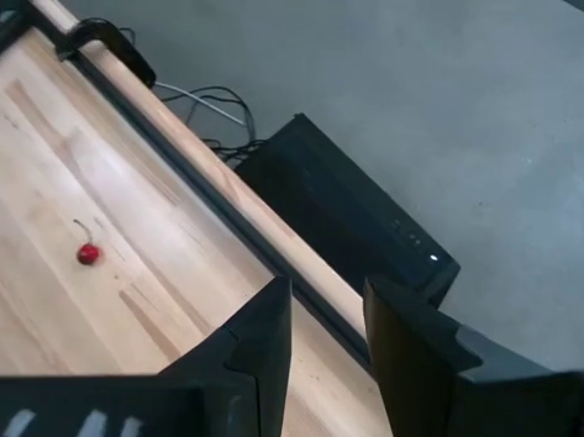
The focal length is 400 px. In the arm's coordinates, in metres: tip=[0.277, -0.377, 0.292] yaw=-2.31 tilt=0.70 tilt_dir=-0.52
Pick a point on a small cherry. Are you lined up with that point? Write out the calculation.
Small cherry: pixel (87, 254)
Going straight down, the gripper lands at: (358, 336)
Error right in the picture ≈ -0.300 m
Error up in the picture ≈ 0.088 m
Picture right, in the arm's axes = (cos(yaw), sin(yaw)) = (cos(-2.31), sin(-2.31)) = (-0.674, -0.739)
Picture up, in the arm's axes = (-sin(yaw), cos(yaw)) = (0.739, -0.674)
Move = error right × picture right + error up × picture up = -0.300 × (-0.674, -0.739) + 0.088 × (0.739, -0.674) = (0.267, 0.162) m
Goal = tip + move = (0.277, -0.377) + (0.267, 0.162) = (0.544, -0.215) m
Distance to move = √(0.267² + 0.162²) = 0.312 m
Lined up (within 0.02 m)? 0.312 ≥ 0.02, so no
